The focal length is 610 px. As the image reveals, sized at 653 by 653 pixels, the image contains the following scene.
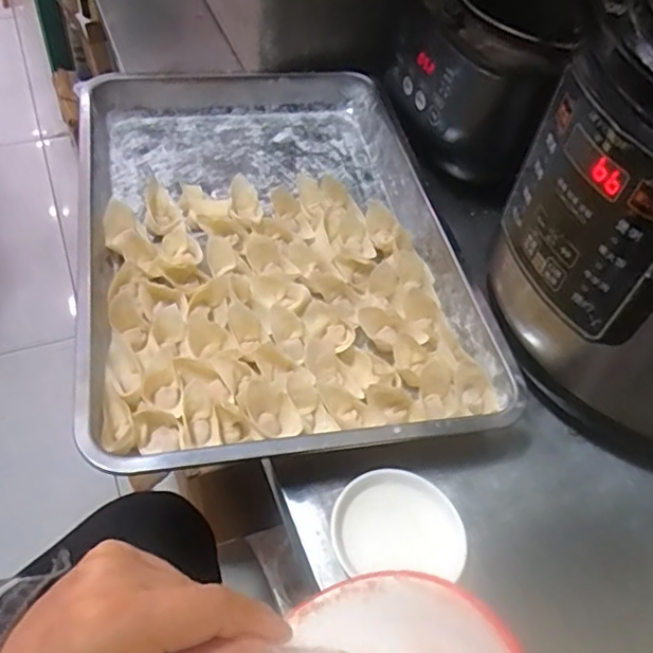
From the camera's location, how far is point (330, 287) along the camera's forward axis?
1.819ft

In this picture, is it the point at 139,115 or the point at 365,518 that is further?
the point at 139,115

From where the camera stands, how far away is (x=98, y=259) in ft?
1.78

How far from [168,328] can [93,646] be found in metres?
0.31

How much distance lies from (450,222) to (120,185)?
0.36 metres

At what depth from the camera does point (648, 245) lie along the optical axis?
0.37 m

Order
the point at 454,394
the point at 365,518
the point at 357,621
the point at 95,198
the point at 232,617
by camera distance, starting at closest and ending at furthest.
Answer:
the point at 232,617 < the point at 357,621 < the point at 365,518 < the point at 454,394 < the point at 95,198

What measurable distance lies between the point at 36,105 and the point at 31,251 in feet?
1.63

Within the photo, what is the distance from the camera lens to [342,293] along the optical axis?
1.841ft

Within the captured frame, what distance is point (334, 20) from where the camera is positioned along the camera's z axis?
0.68 m

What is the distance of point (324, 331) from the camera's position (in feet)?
1.76

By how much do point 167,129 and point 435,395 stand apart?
428mm

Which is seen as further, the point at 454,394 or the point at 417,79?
the point at 417,79

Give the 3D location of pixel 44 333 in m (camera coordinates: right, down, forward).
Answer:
(-0.644, 0.017, 1.370)

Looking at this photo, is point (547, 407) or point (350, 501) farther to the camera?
point (547, 407)

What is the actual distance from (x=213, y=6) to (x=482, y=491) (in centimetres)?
68.2

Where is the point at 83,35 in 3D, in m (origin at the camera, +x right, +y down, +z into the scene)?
(-0.511, -0.610, 1.270)

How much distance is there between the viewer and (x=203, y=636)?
239 mm

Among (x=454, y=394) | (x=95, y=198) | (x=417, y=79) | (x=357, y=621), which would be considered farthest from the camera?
(x=417, y=79)

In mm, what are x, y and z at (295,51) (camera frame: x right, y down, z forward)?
(-35, -309, 693)

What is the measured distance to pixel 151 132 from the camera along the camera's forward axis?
68.1 centimetres

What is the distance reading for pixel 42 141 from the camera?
5.774 ft

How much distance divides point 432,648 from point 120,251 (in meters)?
0.41
